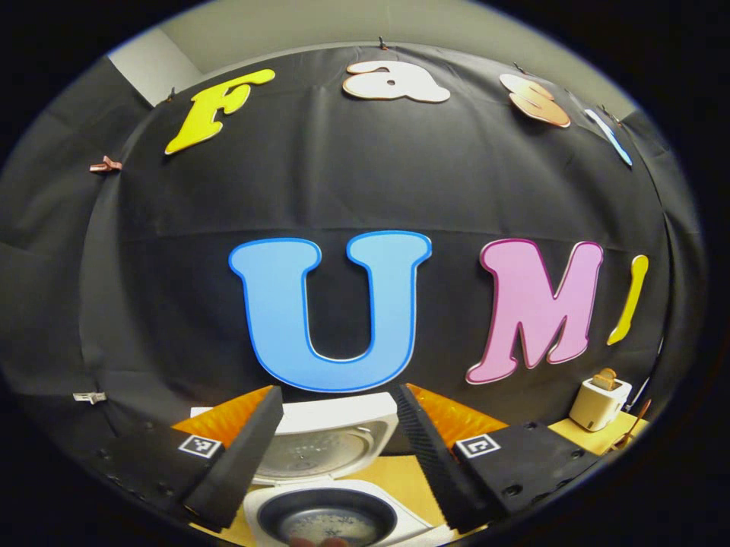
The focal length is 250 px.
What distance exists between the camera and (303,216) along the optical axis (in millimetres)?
382

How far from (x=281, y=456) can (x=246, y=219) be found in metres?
0.427

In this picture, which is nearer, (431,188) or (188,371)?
(431,188)

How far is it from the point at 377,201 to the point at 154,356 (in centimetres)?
64.9

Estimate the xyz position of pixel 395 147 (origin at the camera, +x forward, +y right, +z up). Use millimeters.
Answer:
(376, 59, 253)

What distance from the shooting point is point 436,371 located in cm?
39.4

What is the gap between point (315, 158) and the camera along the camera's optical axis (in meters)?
0.381

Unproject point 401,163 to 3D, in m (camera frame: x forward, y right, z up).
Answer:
(0.376, 0.066, 0.212)

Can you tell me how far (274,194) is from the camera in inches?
15.06

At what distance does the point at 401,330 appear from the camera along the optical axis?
0.385 m

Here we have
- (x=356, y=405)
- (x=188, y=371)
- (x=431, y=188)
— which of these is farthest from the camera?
(x=188, y=371)

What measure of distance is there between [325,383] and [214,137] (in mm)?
631

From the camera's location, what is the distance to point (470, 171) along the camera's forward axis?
0.369 meters

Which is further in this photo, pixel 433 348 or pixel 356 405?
pixel 433 348

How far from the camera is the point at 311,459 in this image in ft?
0.761

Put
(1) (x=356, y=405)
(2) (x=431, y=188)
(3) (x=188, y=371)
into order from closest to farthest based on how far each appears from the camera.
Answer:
(1) (x=356, y=405) → (2) (x=431, y=188) → (3) (x=188, y=371)

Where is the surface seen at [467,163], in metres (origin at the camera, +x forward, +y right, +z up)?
(0.369, 0.188, 0.221)

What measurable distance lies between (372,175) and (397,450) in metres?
0.683

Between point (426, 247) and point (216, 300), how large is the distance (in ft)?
1.275

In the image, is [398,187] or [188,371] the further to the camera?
[188,371]

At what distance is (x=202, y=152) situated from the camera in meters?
0.384

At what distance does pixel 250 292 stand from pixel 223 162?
12.16 inches

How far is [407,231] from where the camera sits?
0.376 metres
